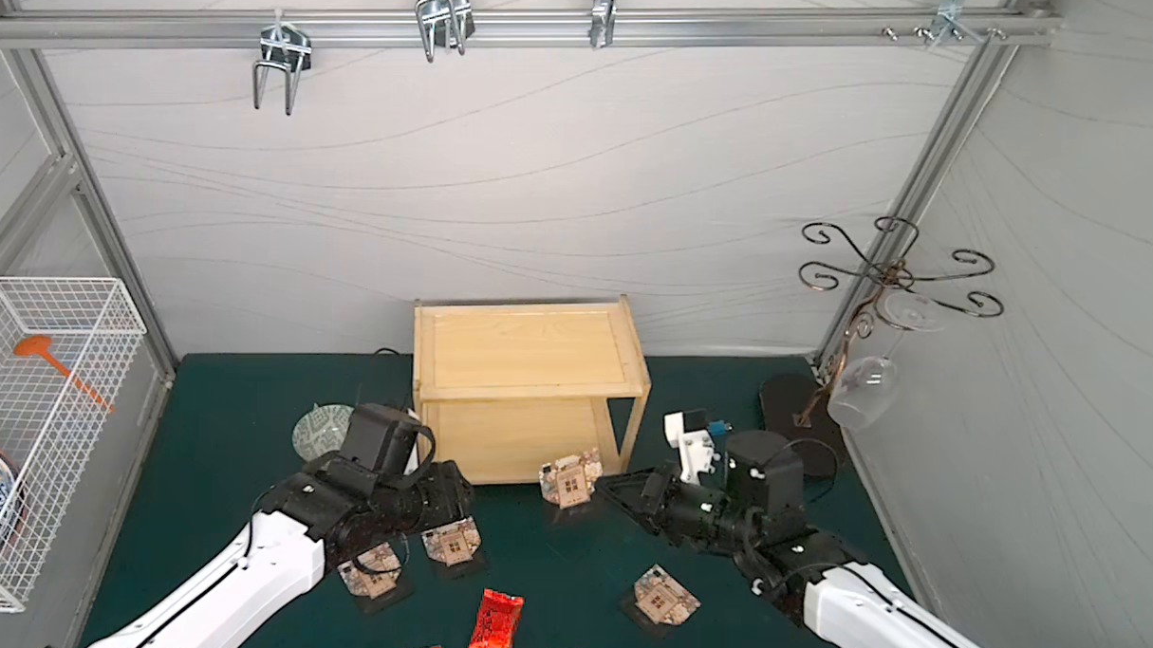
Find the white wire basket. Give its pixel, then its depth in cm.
(20, 381), 77.4 cm
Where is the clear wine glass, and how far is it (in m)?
(865, 384), 0.909 m
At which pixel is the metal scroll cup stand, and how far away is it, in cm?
(819, 276), 87.7 cm
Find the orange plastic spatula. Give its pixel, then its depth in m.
(33, 344), 0.799 m
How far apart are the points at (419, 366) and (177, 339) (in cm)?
54.7
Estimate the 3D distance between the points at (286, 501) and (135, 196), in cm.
68.1
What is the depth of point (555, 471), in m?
0.847
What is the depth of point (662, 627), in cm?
91.9
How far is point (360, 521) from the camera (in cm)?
59.1
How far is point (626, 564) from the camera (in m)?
0.990
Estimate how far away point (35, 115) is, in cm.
89.3
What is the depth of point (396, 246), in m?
1.089
